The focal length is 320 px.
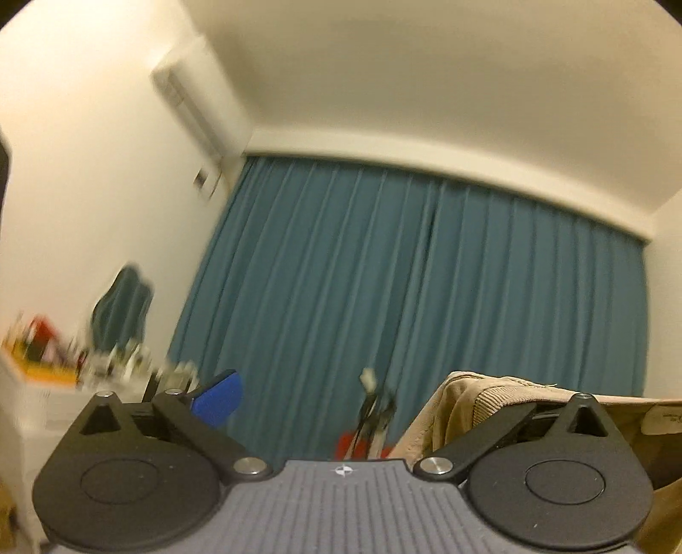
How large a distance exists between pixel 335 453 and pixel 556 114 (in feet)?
7.55

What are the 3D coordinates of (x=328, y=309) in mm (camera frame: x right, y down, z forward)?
(-84, 73, 1760)

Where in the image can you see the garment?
(482, 405)

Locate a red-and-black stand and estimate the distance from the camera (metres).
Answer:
(367,430), 1.164 metres

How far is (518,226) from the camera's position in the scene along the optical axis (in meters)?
1.72

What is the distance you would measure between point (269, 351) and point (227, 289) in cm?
48.4

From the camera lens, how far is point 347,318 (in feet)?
5.69

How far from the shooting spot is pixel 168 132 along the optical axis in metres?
1.33

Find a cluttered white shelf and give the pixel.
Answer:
[43, 375]

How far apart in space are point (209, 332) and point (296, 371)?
60.6cm

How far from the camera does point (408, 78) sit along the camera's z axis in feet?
4.77

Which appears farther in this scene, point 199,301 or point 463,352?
point 199,301

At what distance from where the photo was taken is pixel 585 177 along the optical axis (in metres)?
1.62

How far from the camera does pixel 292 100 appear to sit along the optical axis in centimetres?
177.2

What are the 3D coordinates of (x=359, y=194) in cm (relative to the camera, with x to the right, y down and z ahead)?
(9.3, -63.5, 190.5)

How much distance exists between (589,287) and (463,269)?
2.875 ft

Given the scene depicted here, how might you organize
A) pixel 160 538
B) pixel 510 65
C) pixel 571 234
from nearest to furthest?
pixel 160 538
pixel 510 65
pixel 571 234

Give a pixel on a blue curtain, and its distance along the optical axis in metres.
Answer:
(405,298), 1.705 metres

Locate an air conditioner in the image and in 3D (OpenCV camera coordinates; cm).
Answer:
(188,106), at (-87.7, -106.8, 139.6)

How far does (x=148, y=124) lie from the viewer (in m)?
1.17

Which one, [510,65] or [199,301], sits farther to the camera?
[199,301]

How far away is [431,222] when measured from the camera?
1.79 meters
